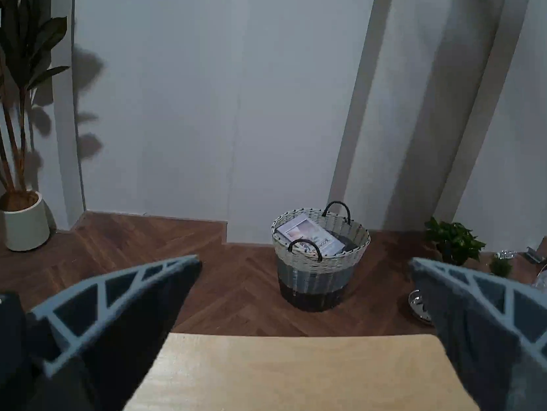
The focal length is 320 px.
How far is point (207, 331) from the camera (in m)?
1.126
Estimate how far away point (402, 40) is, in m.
1.548
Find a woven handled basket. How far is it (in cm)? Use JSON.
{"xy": [311, 280], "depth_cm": 122.7}
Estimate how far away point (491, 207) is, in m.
1.844
